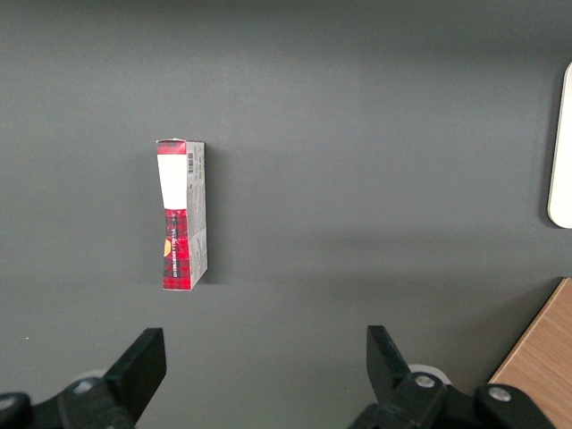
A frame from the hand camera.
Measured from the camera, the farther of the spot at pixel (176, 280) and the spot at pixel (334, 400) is the spot at pixel (334, 400).
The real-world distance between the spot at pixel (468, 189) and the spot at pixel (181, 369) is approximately 564 millimeters.
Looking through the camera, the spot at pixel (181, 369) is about 603 millimeters away.
